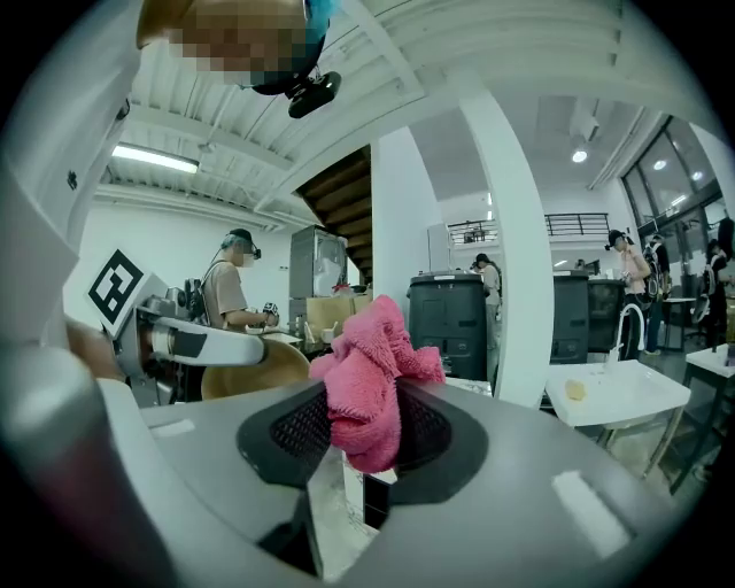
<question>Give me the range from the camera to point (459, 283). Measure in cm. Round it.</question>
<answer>105 cm.</answer>
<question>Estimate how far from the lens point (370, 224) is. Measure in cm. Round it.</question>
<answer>246 cm.</answer>
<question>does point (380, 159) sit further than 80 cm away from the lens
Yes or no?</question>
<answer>Yes.</answer>
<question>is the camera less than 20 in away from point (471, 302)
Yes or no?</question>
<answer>No.</answer>
